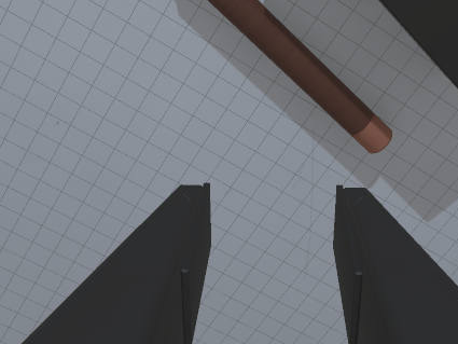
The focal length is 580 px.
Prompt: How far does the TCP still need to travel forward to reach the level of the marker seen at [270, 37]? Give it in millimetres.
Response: 107 mm

